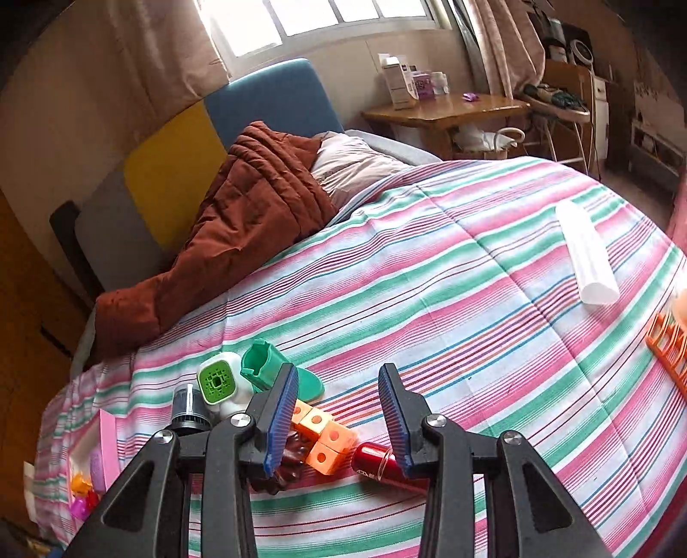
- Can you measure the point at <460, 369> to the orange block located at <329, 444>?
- That's roughly 11.8 cm.
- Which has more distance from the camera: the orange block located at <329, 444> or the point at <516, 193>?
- The point at <516, 193> lies farther out.
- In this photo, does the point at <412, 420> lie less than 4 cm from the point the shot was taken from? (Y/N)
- N.
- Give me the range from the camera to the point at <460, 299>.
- 23.4 cm, roughly.
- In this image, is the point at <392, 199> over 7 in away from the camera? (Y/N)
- Y.
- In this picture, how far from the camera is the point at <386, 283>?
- Looks like 27.7 cm.
